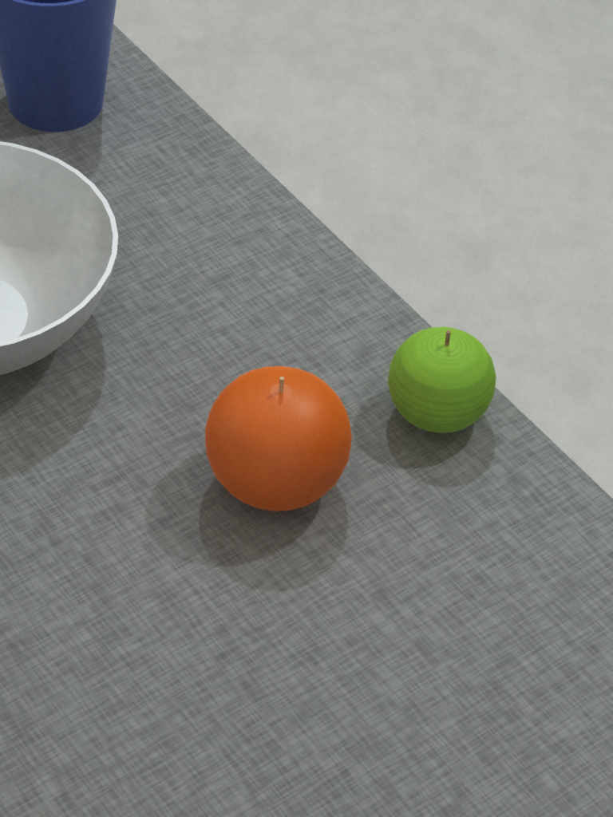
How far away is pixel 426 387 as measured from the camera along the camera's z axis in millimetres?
1169

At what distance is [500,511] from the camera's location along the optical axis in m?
1.168

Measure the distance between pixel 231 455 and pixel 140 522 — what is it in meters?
0.072

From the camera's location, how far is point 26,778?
40.57 inches

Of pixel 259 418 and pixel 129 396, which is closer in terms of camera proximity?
pixel 259 418

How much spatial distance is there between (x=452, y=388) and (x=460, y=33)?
5.108ft

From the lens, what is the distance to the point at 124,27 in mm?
2621

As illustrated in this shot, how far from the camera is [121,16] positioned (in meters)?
2.637

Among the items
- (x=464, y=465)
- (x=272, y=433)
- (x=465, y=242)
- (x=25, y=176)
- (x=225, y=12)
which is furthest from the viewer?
(x=225, y=12)

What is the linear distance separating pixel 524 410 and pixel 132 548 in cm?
110.8

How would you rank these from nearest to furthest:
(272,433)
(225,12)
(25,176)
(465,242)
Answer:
(272,433), (25,176), (465,242), (225,12)

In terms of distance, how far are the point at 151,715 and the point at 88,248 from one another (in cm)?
32.1

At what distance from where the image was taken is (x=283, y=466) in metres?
1.110

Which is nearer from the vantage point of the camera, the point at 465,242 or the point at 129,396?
the point at 129,396

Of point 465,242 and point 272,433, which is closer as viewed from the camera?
point 272,433

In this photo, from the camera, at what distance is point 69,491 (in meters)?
1.162

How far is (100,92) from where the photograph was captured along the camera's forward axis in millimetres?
1377

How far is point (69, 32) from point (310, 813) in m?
0.545

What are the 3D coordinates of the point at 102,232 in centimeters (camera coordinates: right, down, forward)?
(-12.2, -10.5, 123.8)

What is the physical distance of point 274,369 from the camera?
3.736 feet

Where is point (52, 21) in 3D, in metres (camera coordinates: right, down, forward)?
(-0.160, -0.243, 1.301)

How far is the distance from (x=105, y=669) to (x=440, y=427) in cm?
24.4

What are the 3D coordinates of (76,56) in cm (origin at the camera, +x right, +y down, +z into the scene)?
(-14.8, -22.6, 133.0)
